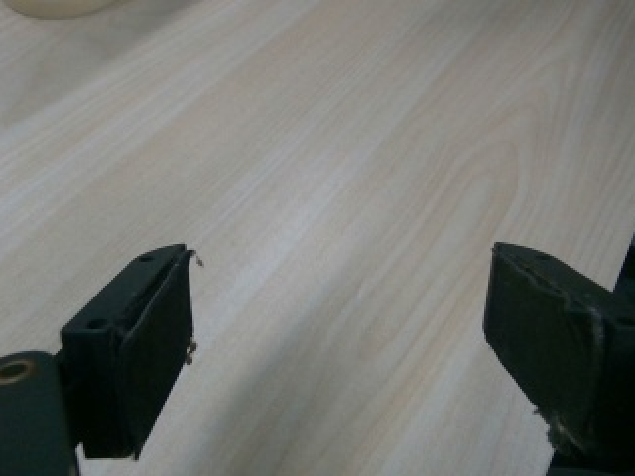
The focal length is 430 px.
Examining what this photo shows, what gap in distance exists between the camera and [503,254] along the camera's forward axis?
9.3 cm

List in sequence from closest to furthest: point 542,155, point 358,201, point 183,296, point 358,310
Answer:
point 183,296
point 358,310
point 358,201
point 542,155

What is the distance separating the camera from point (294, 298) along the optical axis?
0.15 meters

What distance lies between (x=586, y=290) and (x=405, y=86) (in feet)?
0.53

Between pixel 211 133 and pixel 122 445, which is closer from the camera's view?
pixel 122 445

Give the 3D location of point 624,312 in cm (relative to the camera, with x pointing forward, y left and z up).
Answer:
(7.0, -4.9, -1.2)

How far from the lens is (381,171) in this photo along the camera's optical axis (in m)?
0.19

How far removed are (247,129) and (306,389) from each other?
0.11 metres

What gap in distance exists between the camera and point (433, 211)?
17.9 cm

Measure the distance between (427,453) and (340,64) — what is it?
0.580ft

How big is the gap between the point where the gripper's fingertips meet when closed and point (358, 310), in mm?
45

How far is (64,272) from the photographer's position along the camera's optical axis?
14.9 cm

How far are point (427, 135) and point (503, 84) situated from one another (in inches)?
2.34

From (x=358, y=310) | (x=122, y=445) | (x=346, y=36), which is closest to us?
(x=122, y=445)

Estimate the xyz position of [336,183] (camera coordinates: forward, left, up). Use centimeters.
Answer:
(18.1, -0.8, 2.3)

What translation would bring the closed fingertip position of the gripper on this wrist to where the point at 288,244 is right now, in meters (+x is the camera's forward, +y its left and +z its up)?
(0.050, 0.017, 0.005)

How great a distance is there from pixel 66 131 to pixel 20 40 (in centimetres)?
6.7

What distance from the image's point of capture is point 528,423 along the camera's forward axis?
0.14 meters

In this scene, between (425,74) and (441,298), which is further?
(425,74)

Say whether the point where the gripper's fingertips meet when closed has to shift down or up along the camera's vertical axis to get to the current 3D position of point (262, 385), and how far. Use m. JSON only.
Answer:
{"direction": "down", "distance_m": 0.040}

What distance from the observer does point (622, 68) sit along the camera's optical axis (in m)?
0.24

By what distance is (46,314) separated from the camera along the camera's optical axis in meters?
0.14

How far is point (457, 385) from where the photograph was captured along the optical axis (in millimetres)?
145

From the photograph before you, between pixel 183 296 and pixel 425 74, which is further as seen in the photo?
pixel 425 74

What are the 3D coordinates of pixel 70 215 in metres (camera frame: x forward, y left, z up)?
(0.160, 0.094, 0.009)

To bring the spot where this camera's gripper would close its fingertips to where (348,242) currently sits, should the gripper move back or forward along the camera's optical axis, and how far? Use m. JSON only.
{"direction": "forward", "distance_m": 0.053}

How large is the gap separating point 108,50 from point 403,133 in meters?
0.15
